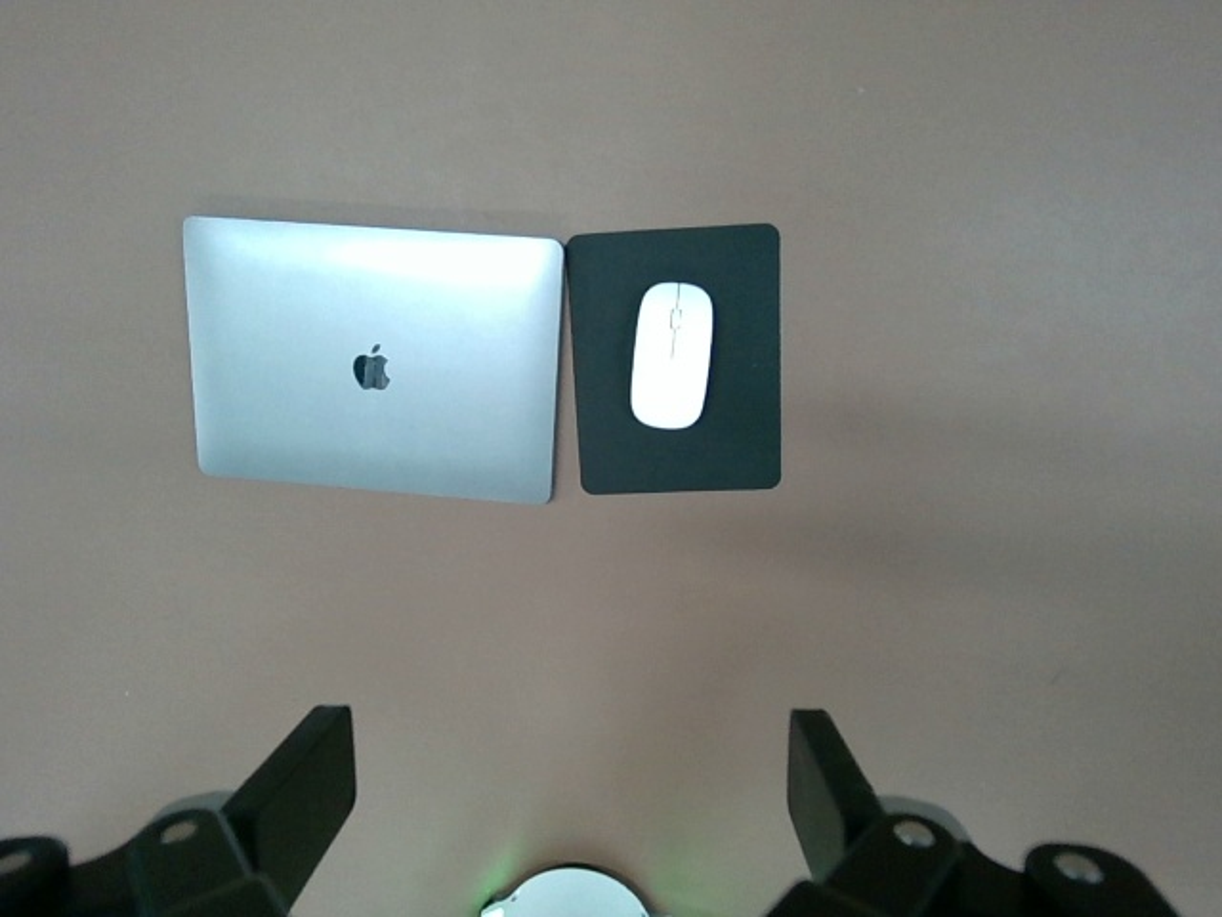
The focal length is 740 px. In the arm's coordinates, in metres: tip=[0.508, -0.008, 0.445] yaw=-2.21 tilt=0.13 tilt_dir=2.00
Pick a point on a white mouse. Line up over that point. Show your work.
White mouse: pixel (673, 352)
Where the gripper would land: (638, 433)
Gap right in the picture ≈ 0.028 m
Gap up in the picture ≈ 0.066 m
Picture right, in the arm's axes = (cos(yaw), sin(yaw)) = (cos(-2.21), sin(-2.21)) = (-0.597, -0.803)
Picture up, in the arm's axes = (-sin(yaw), cos(yaw)) = (0.803, -0.597)
Move = gap right × picture right + gap up × picture up = 0.028 × (-0.597, -0.803) + 0.066 × (0.803, -0.597) = (0.036, -0.062) m
Target = tip + move = (0.508, -0.008) + (0.036, -0.062) = (0.544, -0.070) m
Distance to move = √(0.036² + (-0.062)²) = 0.072 m
Lined up to begin with (within 0.02 m)? 0.072 ≥ 0.02, so no
